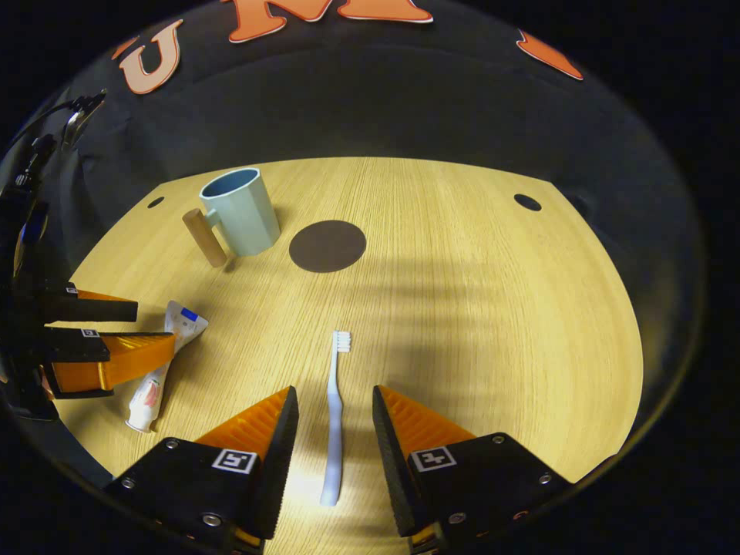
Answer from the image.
The estimated distance from the spot at pixel <389, 314> to the toothbrush near <334, 416> is 10.7 cm.
The depth of the toothbrush near <334, 416> is 15.0 cm.
The distance from the camera to the spot at pixel <358, 353> is 18.9 cm.
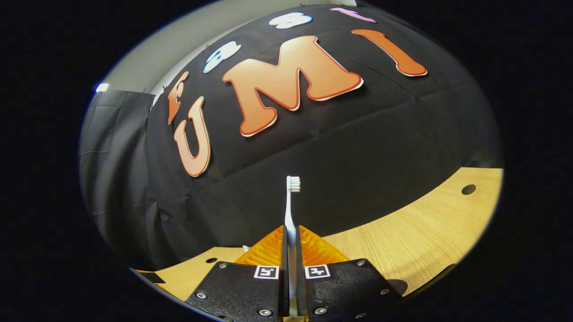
The estimated distance from the spot at pixel <307, 253> to the spot at pixel <391, 251> is 21.8 cm.
The depth of the spot at pixel <391, 251> is 16.2 cm.
The distance from the camera to the spot at pixel <399, 230> is 21.2 cm.
